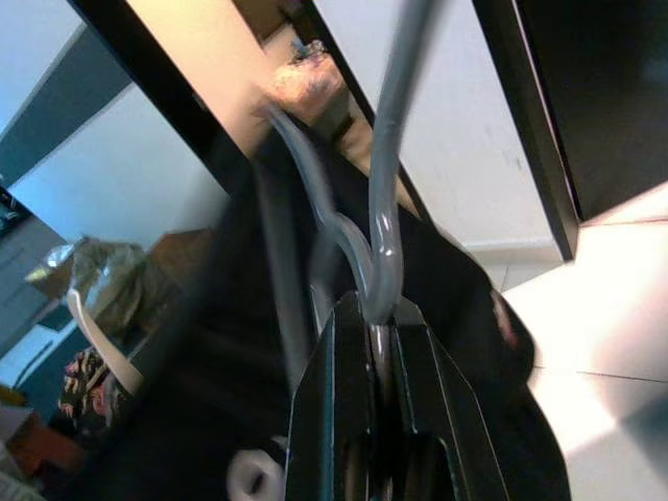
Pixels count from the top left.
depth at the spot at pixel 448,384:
71 millimeters
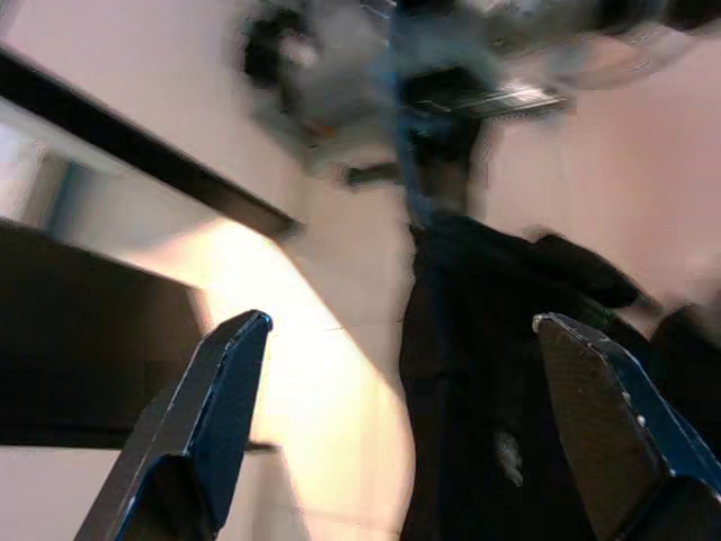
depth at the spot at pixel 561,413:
98 millimeters
